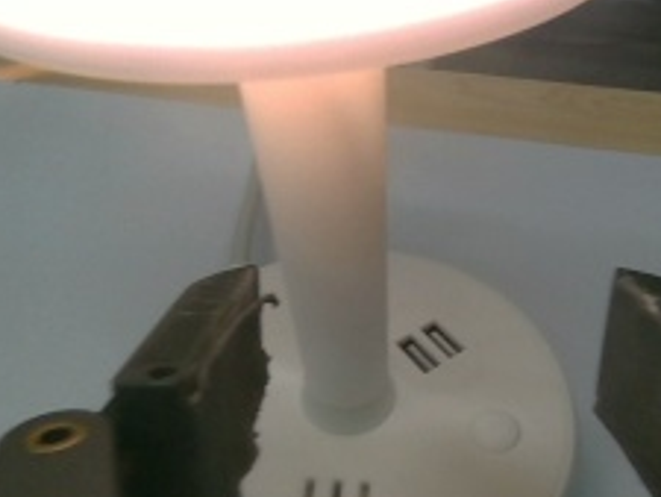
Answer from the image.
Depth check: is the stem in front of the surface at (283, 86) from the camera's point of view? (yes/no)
No.
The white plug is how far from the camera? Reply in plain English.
I can't find the white plug in this picture.
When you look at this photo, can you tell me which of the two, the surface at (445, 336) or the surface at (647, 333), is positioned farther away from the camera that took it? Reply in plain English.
In this photo, of the surface at (445, 336) and the surface at (647, 333), the more distant one is the surface at (445, 336).
